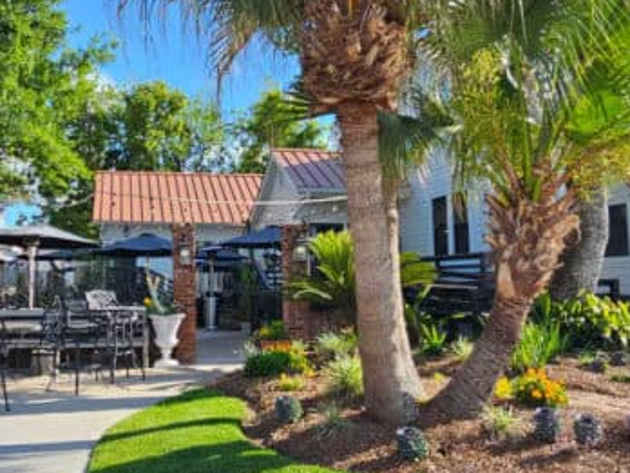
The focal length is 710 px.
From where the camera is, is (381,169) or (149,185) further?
(149,185)

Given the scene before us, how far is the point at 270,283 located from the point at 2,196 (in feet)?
30.8

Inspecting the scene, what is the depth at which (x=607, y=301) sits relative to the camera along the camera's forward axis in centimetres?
1198

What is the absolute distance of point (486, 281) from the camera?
12.2 metres

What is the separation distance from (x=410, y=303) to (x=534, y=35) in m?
7.70

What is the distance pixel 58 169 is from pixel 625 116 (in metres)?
18.8

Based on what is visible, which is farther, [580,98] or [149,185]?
[149,185]

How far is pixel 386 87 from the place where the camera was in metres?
6.45

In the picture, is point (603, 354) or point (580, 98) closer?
point (580, 98)

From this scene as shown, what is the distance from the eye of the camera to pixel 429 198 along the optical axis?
64.3 ft

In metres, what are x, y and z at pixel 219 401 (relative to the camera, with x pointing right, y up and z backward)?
(-1.07, -1.83, -7.89)

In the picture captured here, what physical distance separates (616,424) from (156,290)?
36.8 feet

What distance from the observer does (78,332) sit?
998 cm

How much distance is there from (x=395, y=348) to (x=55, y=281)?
12873mm

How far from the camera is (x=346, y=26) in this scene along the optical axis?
6.25 m

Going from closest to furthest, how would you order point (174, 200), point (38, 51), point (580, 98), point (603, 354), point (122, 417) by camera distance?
point (580, 98), point (122, 417), point (603, 354), point (174, 200), point (38, 51)

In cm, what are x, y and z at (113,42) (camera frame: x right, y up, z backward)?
(-687, 662, -2337)

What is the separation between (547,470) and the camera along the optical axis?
5576mm

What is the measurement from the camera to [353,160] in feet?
21.2

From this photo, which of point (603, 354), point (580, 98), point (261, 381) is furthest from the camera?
point (603, 354)

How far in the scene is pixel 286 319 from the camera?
12.2m

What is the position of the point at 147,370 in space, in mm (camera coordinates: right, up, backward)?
(-2706, -2163, -11253)

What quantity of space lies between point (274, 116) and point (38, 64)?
16.0 meters
